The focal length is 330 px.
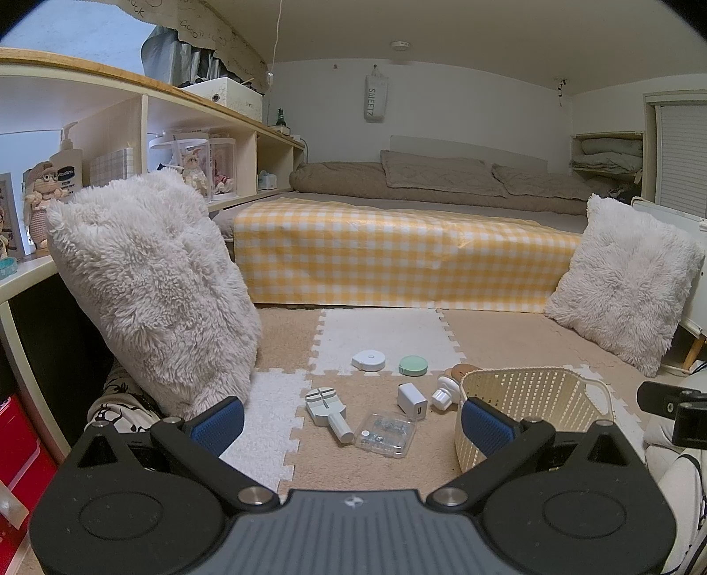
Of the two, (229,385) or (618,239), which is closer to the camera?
(229,385)

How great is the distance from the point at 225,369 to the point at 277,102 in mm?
2076

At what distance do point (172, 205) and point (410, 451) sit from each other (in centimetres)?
47.4

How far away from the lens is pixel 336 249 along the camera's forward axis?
0.76 meters

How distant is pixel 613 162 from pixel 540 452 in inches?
89.07

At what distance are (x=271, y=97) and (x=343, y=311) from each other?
6.048 ft

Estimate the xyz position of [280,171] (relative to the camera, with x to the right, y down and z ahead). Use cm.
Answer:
(-39.3, -83.7, 166.3)

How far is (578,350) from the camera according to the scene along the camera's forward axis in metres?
0.62

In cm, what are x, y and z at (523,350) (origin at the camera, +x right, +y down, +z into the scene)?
(36.3, 6.0, 63.0)

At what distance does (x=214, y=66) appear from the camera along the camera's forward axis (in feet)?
3.43

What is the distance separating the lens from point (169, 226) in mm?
370

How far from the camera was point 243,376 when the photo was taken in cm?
46.1

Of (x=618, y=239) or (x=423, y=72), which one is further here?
(x=423, y=72)

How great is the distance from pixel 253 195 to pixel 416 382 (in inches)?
35.24

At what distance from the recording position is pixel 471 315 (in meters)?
0.80

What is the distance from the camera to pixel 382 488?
1.138 feet

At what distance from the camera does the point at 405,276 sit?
0.78 meters

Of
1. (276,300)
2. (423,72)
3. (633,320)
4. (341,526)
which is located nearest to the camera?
(341,526)

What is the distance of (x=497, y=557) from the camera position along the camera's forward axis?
0.04 metres

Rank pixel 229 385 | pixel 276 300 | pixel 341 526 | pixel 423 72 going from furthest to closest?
pixel 423 72
pixel 276 300
pixel 229 385
pixel 341 526

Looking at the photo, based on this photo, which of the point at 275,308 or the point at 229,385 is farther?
the point at 275,308

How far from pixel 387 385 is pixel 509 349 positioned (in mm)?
296

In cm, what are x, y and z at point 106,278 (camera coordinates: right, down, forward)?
(-25.3, -4.6, 27.0)
